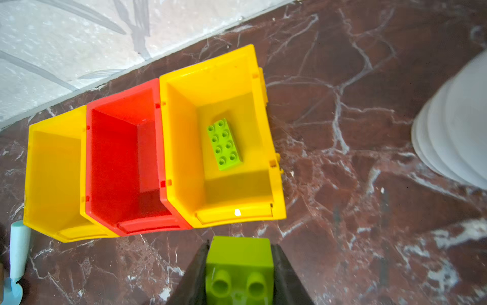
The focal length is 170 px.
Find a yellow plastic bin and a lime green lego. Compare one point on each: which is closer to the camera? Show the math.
Yellow plastic bin: pixel (215, 90), depth ≈ 24.0 cm
Lime green lego: pixel (239, 259), depth ≈ 7.7 cm
Compare the depths: 7.7 < 24.0
Closer: lime green lego
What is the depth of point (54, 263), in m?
0.324
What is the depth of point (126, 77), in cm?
33.4
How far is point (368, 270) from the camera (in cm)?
19.7
